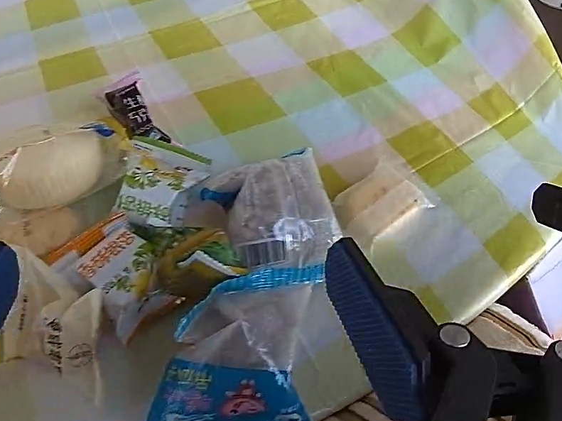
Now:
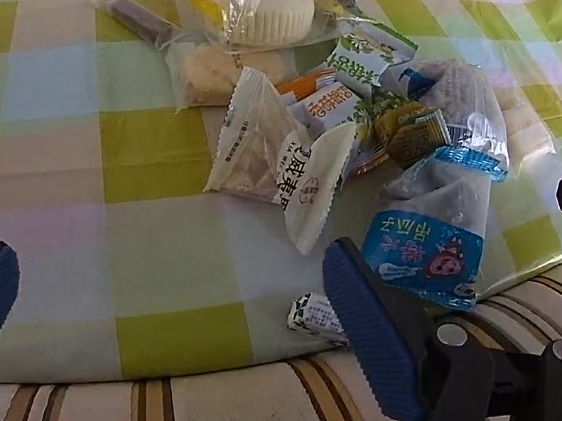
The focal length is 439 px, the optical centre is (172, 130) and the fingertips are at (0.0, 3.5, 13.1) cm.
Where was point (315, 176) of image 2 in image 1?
[80, 342]
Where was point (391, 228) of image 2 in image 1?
[173, 378]
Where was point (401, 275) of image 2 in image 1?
out of view
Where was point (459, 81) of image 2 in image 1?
[261, 189]
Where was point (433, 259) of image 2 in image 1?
[223, 404]
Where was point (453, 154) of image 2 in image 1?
[248, 281]
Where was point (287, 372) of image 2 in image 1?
out of view
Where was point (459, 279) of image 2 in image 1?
[271, 413]
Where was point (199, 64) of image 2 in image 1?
out of view
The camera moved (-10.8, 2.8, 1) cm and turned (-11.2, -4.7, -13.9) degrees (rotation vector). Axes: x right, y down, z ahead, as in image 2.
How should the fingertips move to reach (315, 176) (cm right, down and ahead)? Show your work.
Match in image 1: (80, 342)
Lens distortion: too large to triangulate
Depth by eye ≈ 18.2 cm
Right of the camera ≈ 6.2 cm
Down from the camera ≈ 2.0 cm
Offset = (right, down, depth) - fingertips = (6.2, 2.0, 18.2) - (0.0, 3.5, 13.1) = (6.2, -1.5, 5.1) cm
Would closing now pinch that exact spot? no
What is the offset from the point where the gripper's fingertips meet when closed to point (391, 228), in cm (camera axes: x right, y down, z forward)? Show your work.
Match in image 1: (173, 378)
Lens distortion: too large to triangulate
Depth by eye ≈ 18.1 cm
Right of the camera ≈ 10.1 cm
Down from the camera ≈ 4.5 cm
Offset = (right, down, depth) - fingertips = (10.1, 4.5, 18.1) - (0.0, 3.5, 13.1) = (10.1, 1.0, 5.0) cm
Would closing now pinch that exact spot? no
